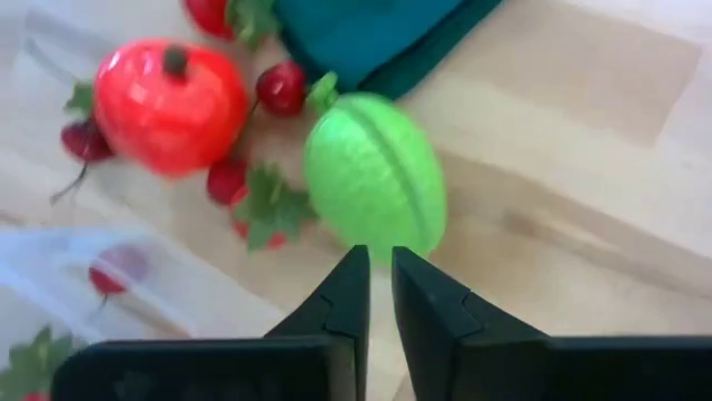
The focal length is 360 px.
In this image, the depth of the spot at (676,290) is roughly 147 mm.
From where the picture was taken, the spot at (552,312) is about 157 mm away.
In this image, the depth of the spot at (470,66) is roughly 158 mm.
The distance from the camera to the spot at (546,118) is 153 mm.
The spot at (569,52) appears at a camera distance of 150 mm.
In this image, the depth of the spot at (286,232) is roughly 159 mm.
